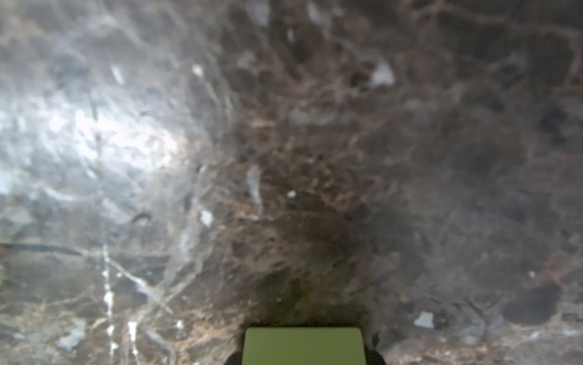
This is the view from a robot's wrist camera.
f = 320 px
how far away is pixel (72,251) from the camera in this shot
Close to 3.0 in.
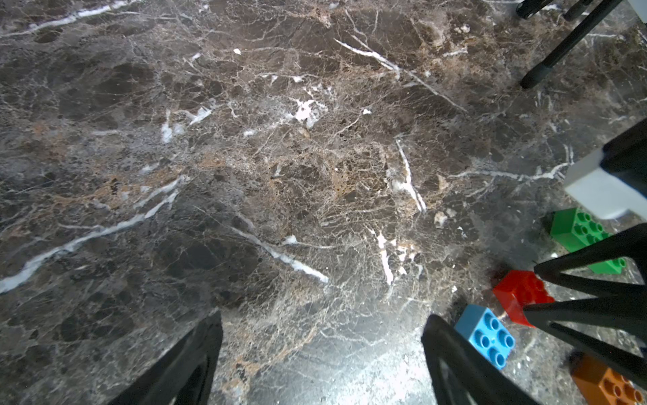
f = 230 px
how far away is pixel (209,380) from the camera in this shot
Close to 3.4 in.
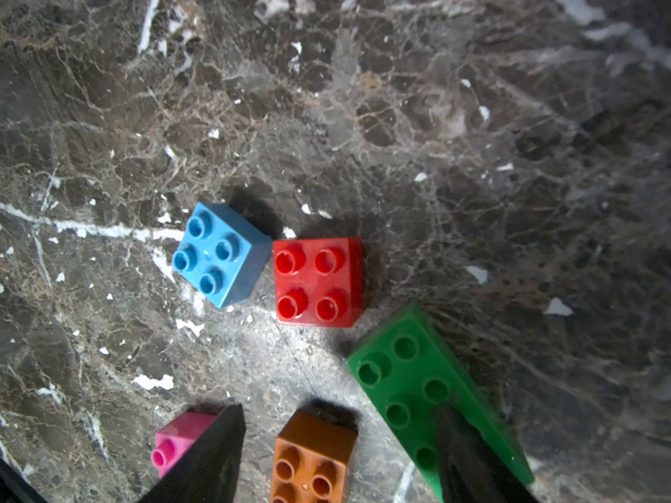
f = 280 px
how far away is pixel (475,119) from the camera in this shot
Close to 4.1 in.
